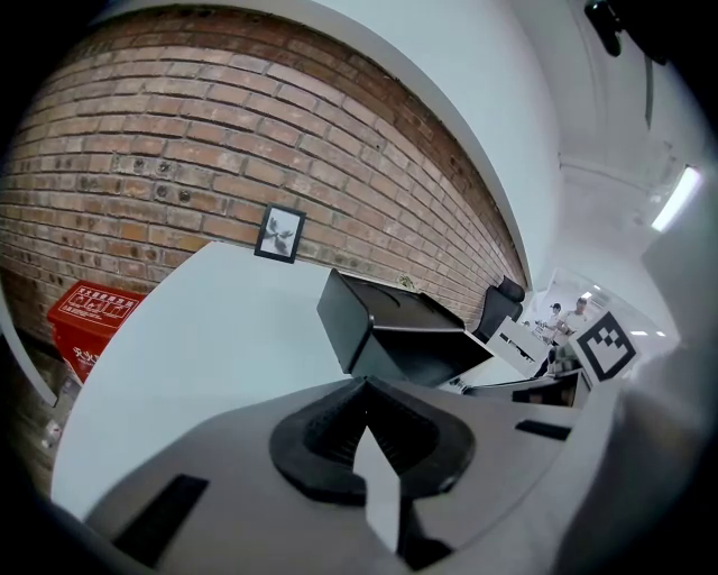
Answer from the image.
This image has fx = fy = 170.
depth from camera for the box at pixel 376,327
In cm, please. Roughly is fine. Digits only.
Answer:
17
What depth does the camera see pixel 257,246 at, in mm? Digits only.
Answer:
394
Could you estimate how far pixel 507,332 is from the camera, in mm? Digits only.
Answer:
822
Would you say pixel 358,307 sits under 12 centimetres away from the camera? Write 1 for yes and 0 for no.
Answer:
0
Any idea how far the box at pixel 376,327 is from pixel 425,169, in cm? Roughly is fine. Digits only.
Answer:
68
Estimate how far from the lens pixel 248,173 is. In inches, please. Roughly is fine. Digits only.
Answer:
13
